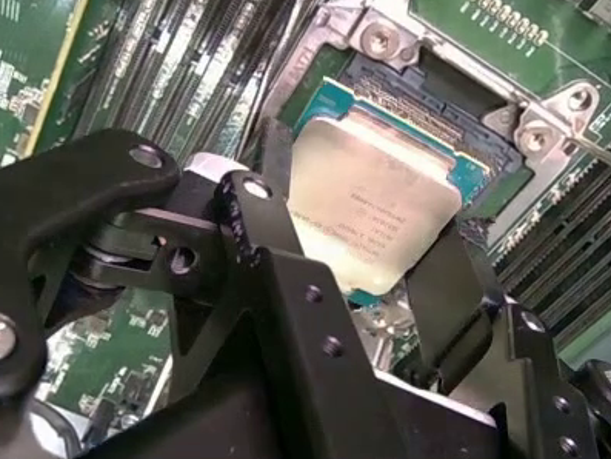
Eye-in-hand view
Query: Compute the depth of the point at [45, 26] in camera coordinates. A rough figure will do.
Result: around 15 centimeters
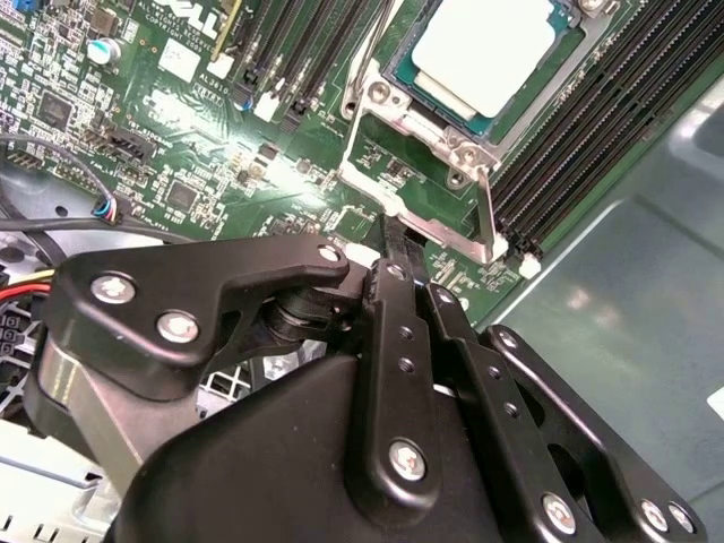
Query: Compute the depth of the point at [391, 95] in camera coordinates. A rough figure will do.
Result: around 18 centimeters
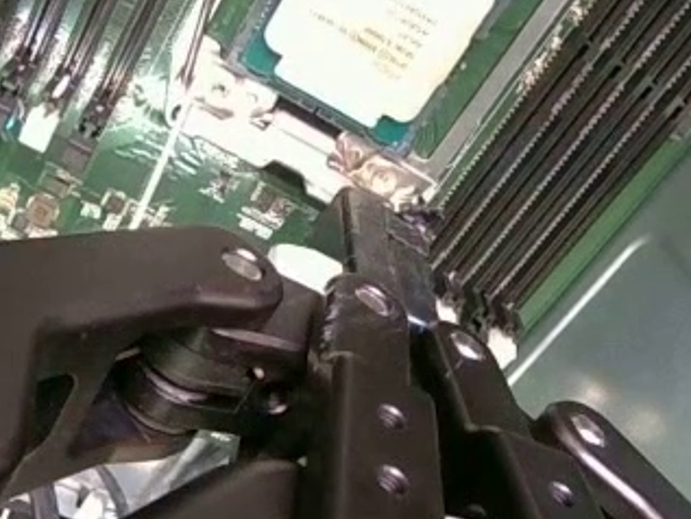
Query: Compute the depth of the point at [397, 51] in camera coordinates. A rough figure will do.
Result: around 21 centimeters
